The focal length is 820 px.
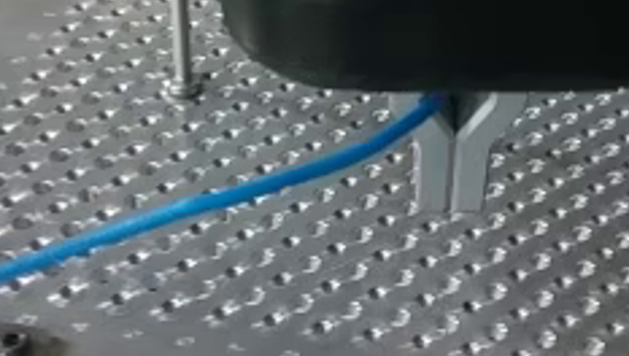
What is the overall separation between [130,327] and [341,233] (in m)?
0.096

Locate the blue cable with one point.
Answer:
(211, 200)

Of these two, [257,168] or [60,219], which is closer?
[60,219]

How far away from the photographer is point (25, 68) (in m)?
0.422

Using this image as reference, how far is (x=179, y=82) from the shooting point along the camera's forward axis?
415 mm

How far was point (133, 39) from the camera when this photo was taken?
0.445 m

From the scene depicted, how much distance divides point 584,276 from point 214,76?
8.25 inches

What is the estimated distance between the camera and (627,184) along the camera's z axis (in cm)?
39.4

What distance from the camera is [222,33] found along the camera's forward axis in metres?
0.455

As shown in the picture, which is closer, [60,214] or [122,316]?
[122,316]

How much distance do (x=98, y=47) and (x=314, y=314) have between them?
0.646 feet

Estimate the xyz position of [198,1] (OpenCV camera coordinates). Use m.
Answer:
(-0.066, -0.101, 0.472)

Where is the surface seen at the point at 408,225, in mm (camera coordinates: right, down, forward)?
(43, 21, 368)

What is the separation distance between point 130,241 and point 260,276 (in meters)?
0.057

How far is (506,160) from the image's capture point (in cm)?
40.1

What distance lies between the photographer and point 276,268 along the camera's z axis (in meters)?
0.349

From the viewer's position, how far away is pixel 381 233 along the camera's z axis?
365mm

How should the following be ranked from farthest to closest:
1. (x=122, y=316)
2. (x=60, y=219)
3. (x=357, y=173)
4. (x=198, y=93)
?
(x=198, y=93) > (x=357, y=173) > (x=60, y=219) > (x=122, y=316)
